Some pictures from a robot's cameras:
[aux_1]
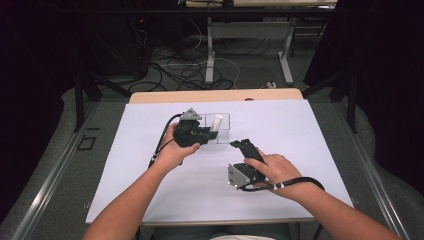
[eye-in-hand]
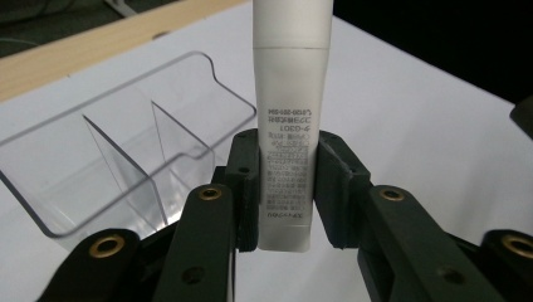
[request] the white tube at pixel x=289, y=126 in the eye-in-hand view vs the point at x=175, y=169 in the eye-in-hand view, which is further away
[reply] the point at x=175, y=169 in the eye-in-hand view
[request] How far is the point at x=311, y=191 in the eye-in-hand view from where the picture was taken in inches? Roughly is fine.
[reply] 4 in
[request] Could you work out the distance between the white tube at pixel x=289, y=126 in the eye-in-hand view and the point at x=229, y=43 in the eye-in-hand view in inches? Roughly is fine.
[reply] 13 in
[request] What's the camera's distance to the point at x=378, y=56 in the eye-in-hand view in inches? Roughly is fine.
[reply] 16 in
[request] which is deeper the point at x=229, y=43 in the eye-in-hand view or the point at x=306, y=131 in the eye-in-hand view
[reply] the point at x=229, y=43 in the eye-in-hand view
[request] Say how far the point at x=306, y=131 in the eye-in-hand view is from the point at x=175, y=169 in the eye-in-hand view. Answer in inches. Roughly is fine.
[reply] 3 in
